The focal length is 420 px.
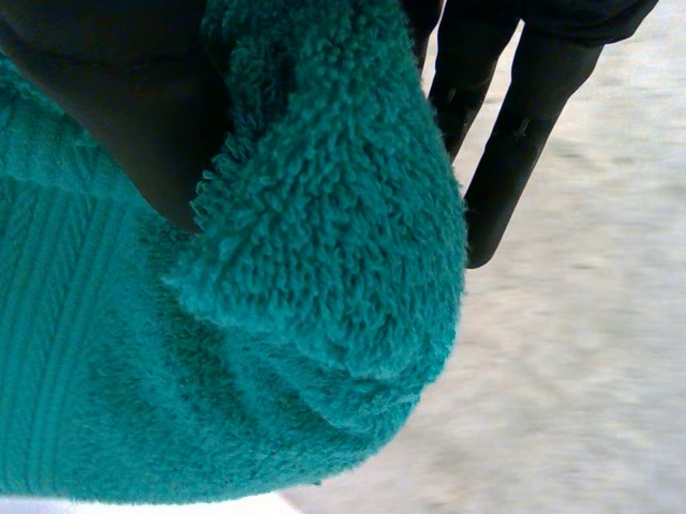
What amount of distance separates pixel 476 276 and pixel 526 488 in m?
0.250

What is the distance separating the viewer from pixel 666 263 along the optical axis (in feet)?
1.673

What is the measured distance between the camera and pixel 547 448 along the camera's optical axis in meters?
0.485

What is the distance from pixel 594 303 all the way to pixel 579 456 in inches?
7.03

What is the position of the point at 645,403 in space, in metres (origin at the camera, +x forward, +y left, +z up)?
(0.483, -0.354, -0.173)

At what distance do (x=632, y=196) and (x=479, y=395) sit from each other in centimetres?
31.8

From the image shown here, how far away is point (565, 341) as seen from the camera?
0.505 meters

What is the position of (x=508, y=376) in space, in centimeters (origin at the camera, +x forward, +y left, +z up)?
(50.4, -20.3, -14.8)

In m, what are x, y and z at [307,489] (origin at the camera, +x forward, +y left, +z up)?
(0.501, 0.038, -0.283)

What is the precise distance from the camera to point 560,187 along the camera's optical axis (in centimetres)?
54.2

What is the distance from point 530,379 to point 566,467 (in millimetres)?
103

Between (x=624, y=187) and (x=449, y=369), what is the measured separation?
12.68 inches

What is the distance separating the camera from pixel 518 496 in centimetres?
47.8

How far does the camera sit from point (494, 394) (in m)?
0.502

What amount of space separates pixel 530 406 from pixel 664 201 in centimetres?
30.7

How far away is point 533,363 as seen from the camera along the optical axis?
0.504 meters

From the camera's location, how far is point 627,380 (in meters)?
0.489

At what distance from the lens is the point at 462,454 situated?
492mm
